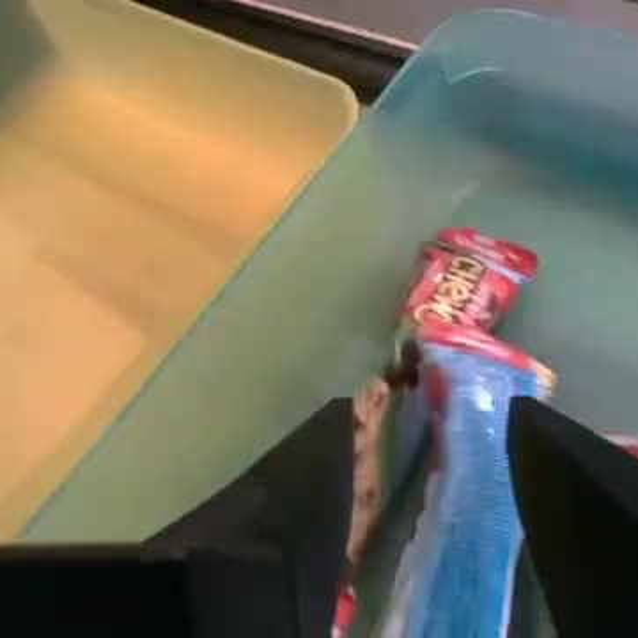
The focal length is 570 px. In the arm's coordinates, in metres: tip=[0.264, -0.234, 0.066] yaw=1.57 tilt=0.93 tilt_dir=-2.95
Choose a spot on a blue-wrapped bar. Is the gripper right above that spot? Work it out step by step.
Blue-wrapped bar: at (465, 463)
Where the gripper would land: (464, 483)
Gap right in the image ≈ 0.000 m
Gap up in the image ≈ 0.005 m
Image right, in the arm's axes = (cos(yaw), sin(yaw)) = (cos(1.57), sin(1.57)) = (0.001, 1.000)
Image up, in the arm's axes = (-sin(yaw), cos(yaw)) = (-1.000, 0.001)
Move = gap right × image right + gap up × image up = 0.000 × (0.001, 1.000) + 0.005 × (-1.000, 0.001) = (-0.005, 0.000) m
Target = tip + move = (0.264, -0.234) + (-0.005, 0.000) = (0.259, -0.234) m
Distance to move = √((-0.005)² + 0.000²) = 0.005 m
Lined up (within 0.02 m)? 0.005 < 0.02, so yes
